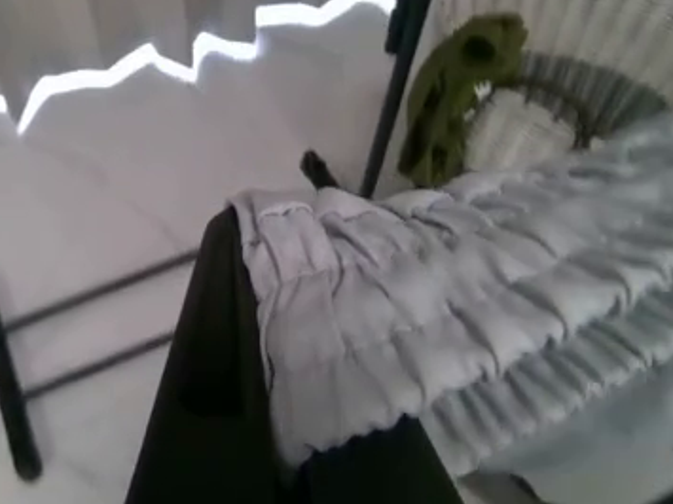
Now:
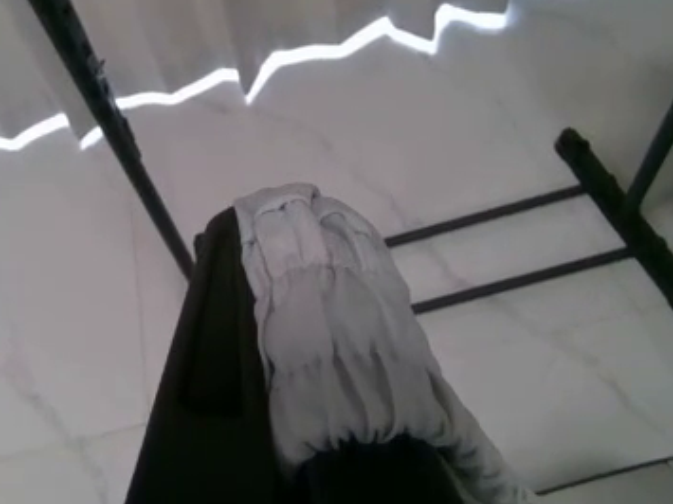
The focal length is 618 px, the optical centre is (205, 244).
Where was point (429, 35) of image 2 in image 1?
[189, 63]
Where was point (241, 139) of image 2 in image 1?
[15, 171]
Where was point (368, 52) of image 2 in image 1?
[136, 79]
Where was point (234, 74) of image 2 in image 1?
[1, 104]
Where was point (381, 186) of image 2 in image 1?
[154, 212]
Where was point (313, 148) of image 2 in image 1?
[88, 178]
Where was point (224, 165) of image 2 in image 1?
out of view
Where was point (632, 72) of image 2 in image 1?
[357, 97]
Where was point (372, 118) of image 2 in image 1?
[142, 145]
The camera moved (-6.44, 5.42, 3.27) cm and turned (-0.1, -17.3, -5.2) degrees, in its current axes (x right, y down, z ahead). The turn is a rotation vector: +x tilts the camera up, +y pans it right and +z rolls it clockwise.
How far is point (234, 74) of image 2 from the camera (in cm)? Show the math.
Match in image 1: (1, 104)
Lens distortion: small
Without the rotation = (1, 104) rotated by (0.1, 17.3, 5.2) degrees = (207, 101)
Shift in x = 207 − 234 = -27 px
Pixels from centre = 207 − 205 = 2 px
Depth = (focal length × move right − pixels from centre × move ahead) ÷ shift = (618 × (-6.44) − 2 × 3.27) ÷ (-27) = (-3979.92 − 6.54) ÷ (-27) = -3986.46 ÷ (-27) = 147.6 cm
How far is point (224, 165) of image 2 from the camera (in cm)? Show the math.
Match in image 1: out of view, so can't triangulate
Estimated depth ≈ 134.9 cm
